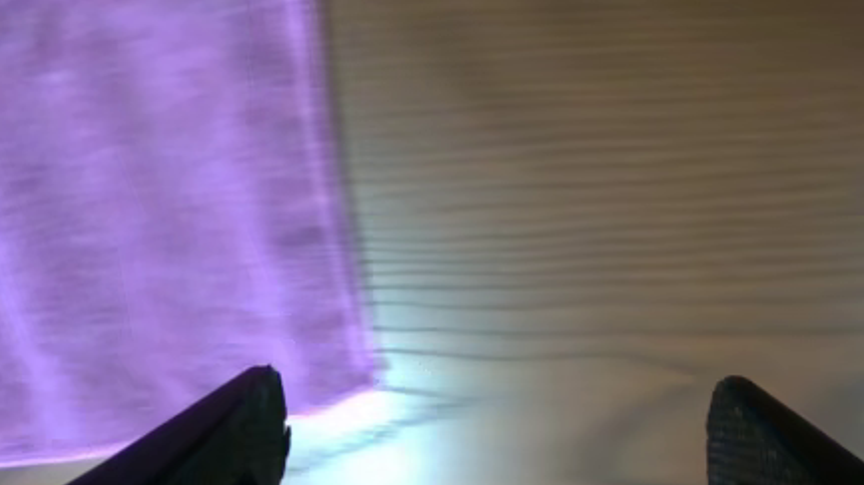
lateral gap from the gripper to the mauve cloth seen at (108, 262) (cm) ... left by 13.0
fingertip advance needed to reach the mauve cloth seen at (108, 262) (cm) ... 11.2
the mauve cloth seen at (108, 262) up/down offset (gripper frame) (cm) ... down by 4.0
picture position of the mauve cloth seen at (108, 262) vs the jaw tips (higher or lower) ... higher
